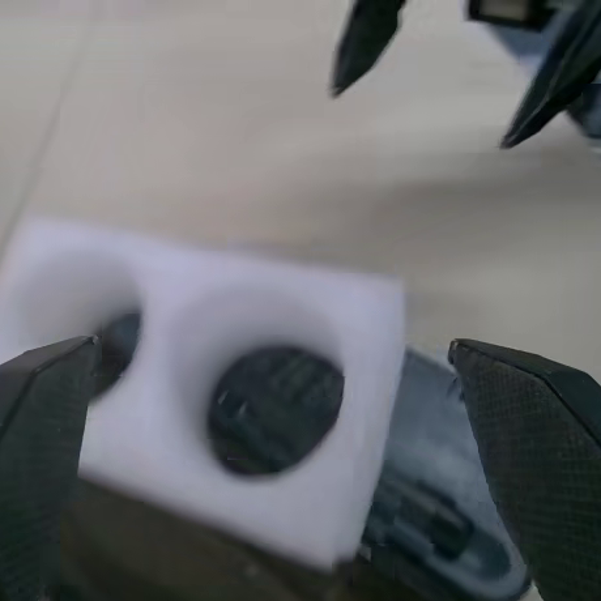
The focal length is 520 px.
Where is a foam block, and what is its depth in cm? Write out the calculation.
Position in the image: (301, 307)
Edge pixels: (142, 499), (228, 253)
Size in pixels = √((228 - 142)² + (499 - 253)²) = 261 px
Real size ≈ 7.8 cm
Distance from the camera = focal length × real size / size in pixels = 520 × 7.8 / 261 = 15.5 cm
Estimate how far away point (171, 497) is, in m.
0.143
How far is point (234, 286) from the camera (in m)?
0.161
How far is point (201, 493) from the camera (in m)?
0.141
